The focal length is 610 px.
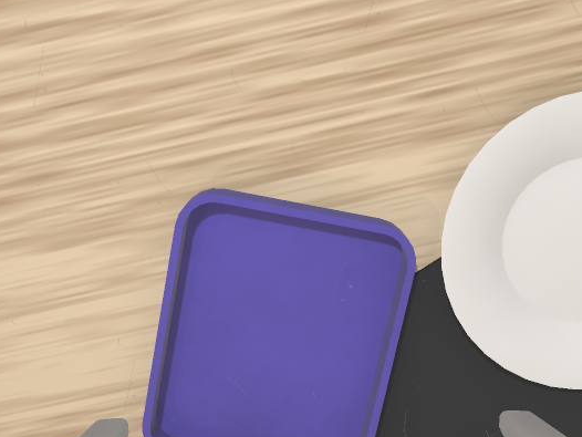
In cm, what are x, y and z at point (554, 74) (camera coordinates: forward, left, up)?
(33.0, -14.4, 7.9)

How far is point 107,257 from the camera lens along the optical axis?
0.35 meters

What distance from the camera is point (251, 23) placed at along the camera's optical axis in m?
0.32

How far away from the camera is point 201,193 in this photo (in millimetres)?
331

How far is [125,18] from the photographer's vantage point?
321 millimetres

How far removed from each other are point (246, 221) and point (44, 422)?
0.18 meters

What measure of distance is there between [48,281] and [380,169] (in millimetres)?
202

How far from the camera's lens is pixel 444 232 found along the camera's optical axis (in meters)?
0.33

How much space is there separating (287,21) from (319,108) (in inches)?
1.96

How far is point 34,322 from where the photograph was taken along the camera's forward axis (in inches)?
14.08

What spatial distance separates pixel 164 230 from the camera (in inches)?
13.64

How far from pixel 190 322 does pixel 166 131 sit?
0.362ft

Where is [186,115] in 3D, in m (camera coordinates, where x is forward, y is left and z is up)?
(0.333, 0.058, 0.057)

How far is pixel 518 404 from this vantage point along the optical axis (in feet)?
1.21
